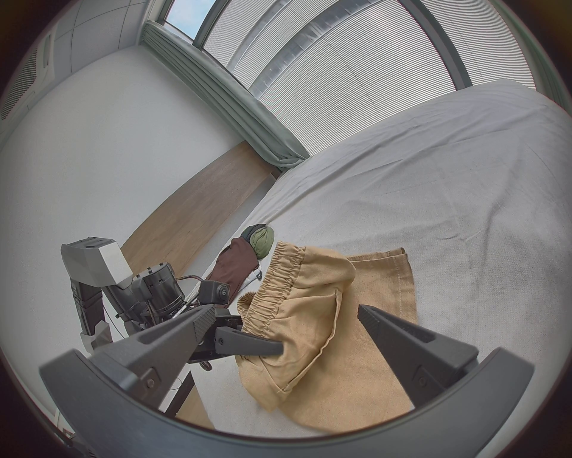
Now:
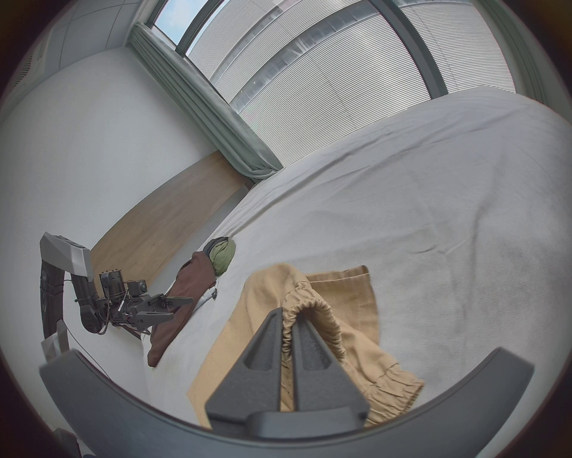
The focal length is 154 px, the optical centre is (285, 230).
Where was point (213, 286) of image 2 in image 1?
[257, 269]
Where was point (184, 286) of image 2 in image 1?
[226, 270]
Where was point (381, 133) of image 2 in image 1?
[409, 125]
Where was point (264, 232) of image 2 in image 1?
[302, 219]
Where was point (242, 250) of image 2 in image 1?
[281, 236]
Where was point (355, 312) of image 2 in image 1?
[396, 283]
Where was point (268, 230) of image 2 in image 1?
[307, 218]
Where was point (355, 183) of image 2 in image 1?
[389, 176]
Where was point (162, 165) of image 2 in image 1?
[192, 157]
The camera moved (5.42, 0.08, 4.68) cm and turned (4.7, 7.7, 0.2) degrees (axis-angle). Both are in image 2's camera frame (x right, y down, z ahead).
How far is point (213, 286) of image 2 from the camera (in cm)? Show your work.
Same point in image 1: (257, 269)
Lens distortion: too large to triangulate
Estimated depth ≈ 40.6 cm
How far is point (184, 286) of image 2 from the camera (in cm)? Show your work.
Same point in image 1: (226, 270)
Lens distortion: too large to triangulate
Estimated depth ≈ 43.9 cm
